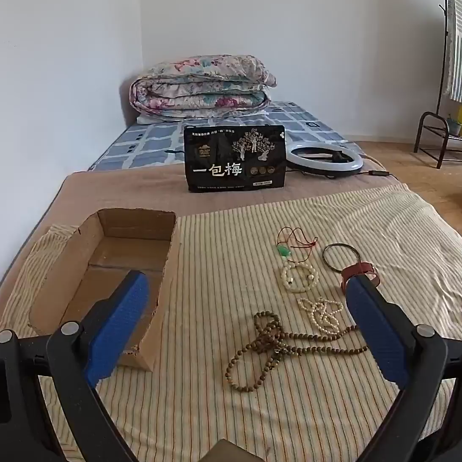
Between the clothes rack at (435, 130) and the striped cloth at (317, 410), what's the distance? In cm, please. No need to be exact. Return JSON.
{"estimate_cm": 222}
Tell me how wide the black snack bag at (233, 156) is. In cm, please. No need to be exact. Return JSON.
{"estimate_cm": 15}
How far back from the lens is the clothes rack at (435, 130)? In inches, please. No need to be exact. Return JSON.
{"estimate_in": 65}
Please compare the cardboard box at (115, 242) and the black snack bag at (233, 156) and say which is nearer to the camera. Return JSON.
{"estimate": "cardboard box"}
